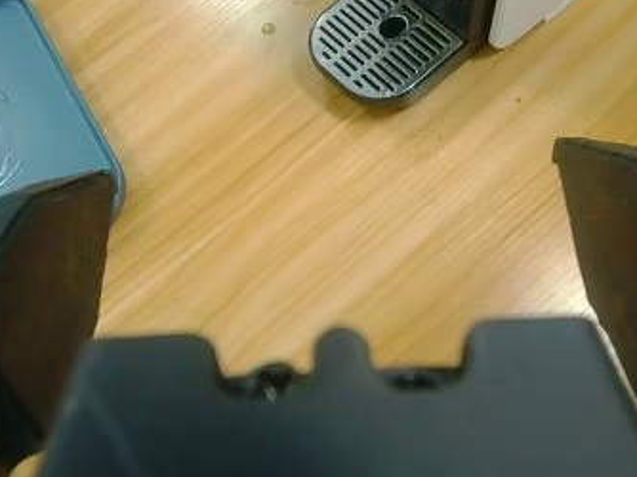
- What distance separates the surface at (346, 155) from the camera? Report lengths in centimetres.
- Around 35.8 centimetres.
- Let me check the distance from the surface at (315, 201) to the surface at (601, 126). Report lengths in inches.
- Looks like 7.2 inches.
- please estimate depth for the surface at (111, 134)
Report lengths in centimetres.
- I'd say 38.7 centimetres.
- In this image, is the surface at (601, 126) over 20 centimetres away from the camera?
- yes
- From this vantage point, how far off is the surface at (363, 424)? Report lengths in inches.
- 2.0 inches.
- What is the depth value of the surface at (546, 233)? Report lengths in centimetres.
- It's roughly 32.5 centimetres from the lens.
